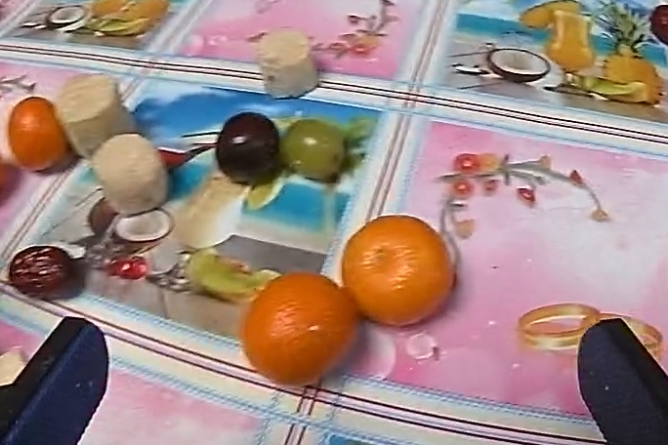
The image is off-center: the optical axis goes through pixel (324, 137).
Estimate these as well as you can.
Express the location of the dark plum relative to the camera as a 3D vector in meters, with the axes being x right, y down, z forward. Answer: (-0.040, -0.003, 0.244)
